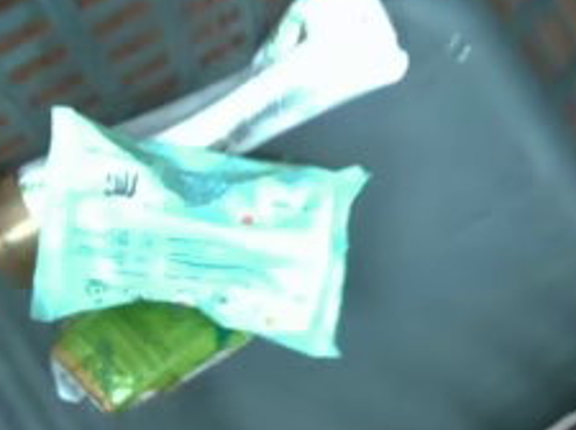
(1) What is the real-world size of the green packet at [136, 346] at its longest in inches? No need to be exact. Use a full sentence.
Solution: From one end to the other, the green packet at [136, 346] is roughly 3 inches.
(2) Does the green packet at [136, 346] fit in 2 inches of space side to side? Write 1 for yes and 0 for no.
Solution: 1
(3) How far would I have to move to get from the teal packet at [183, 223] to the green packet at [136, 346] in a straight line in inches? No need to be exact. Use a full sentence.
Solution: Between the teal packet at [183, 223] and the green packet at [136, 346], the distance is 2 inches.
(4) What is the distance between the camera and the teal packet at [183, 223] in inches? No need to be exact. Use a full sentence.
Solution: The teal packet at [183, 223] appears at a camera distance of 13 inches.
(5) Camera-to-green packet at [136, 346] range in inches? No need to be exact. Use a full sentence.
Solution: The green packet at [136, 346] lies at roughly 14 inches from the camera.
